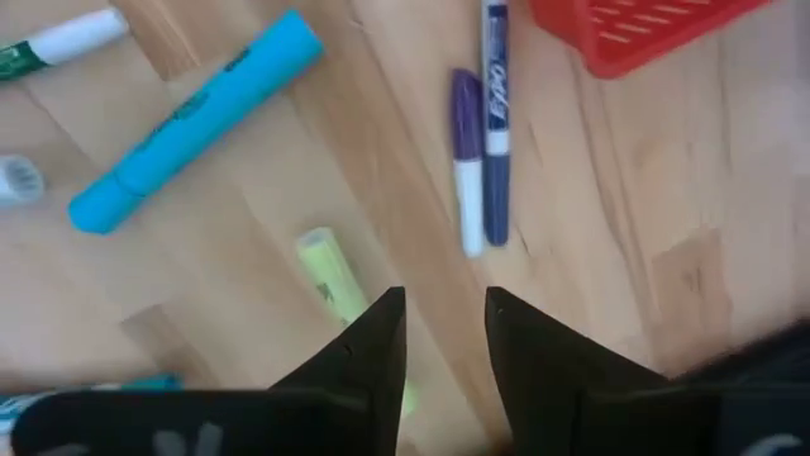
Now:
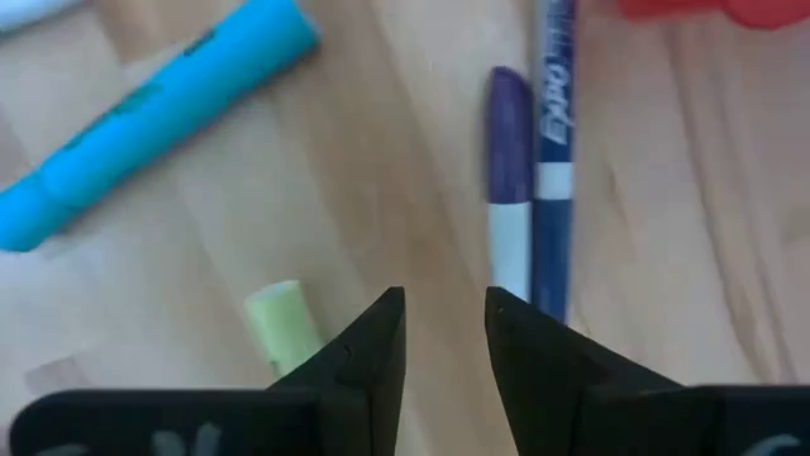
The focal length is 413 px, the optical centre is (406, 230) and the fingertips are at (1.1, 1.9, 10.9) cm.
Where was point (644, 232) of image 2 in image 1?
[553, 167]
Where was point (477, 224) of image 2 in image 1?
[448, 174]
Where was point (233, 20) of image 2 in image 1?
[264, 40]
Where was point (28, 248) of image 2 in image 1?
[110, 229]
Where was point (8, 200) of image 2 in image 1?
[93, 195]
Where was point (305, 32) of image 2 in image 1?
[318, 48]
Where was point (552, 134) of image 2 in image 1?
[496, 112]
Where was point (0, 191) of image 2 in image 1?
[85, 190]
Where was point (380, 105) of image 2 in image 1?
[373, 97]
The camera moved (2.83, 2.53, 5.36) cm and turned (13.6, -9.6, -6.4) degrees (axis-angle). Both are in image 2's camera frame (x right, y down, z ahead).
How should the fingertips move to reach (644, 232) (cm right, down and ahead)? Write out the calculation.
Same point in image 1: (553, 167)
Lens distortion: small
Without the rotation = (553, 167) rotated by (-13.6, 9.6, 6.4) degrees = (637, 287)
Disparity in y = 287 - 232 = 55 px
Pixels from centre = 287 - 230 = 57 px
Depth = (focal length × move down - pixels from centre × move ahead) / disparity = (413 × 2.53 - 57 × 5.36) / 55 = (1044.89 - 305.52) / 55 = 739.37 / 55 = 13.4 cm
Right of the camera = (x - centre x) × depth / focal length = (644 - 406) × 13.4 / 413 = 7.7 cm
Down from the camera = (y - centre y) × depth / focal length = (232 - 230) × 13.4 / 413 = 0.1 cm
From the fingertips = (right, down, depth) - fingertips = (7.7, 0.1, 13.4) - (1.1, 1.9, 10.9) = (6.6, -1.8, 2.5) cm
Would closing now pinch that exact spot? no
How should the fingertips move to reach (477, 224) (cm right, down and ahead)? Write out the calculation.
Same point in image 1: (448, 174)
Lens distortion: small
Without the rotation = (448, 174) rotated by (-13.6, 9.6, 6.4) degrees = (520, 282)
Disparity in y = 282 - 224 = 58 px
Pixels from centre = 282 - 230 = 52 px
Depth = (focal length × move down - pixels from centre × move ahead) / disparity = (413 × 2.53 - 52 × 5.36) / 58 = (1044.89 - 278.72) / 58 = 766.17 / 58 = 13.2 cm
Right of the camera = (x - centre x) × depth / focal length = (477 - 406) × 13.2 / 413 = 2.3 cm
Down from the camera = (y - centre y) × depth / focal length = (224 - 230) × 13.2 / 413 = -0.2 cm
From the fingertips = (right, down, depth) - fingertips = (2.3, -0.2, 13.2) - (1.1, 1.9, 10.9) = (1.2, -2.1, 2.3) cm
Would closing now pinch that exact spot? no
